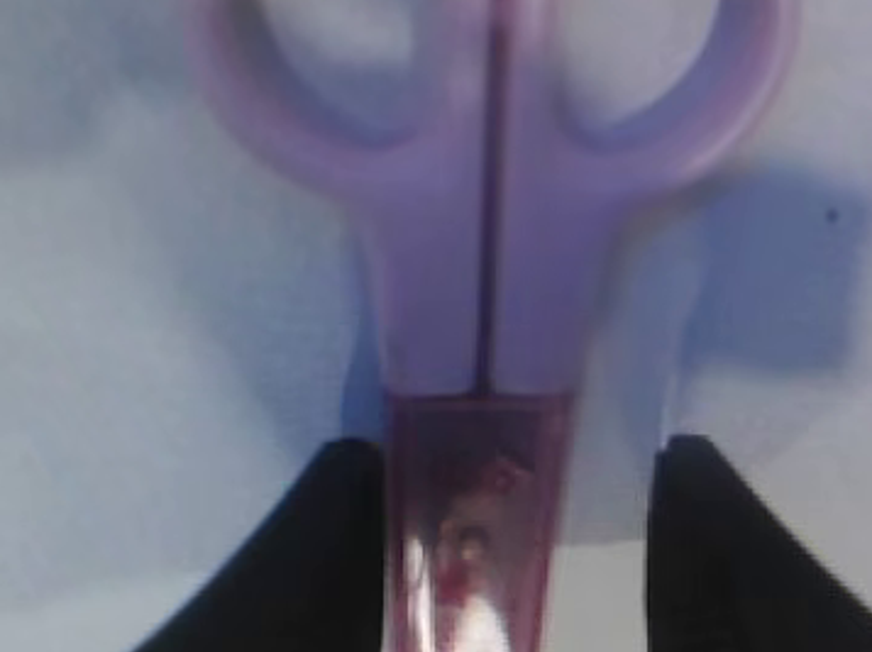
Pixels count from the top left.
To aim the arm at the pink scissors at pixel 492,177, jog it 0.003 m to the left and 0.039 m up.
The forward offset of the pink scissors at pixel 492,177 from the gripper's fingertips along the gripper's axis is 0.005 m.
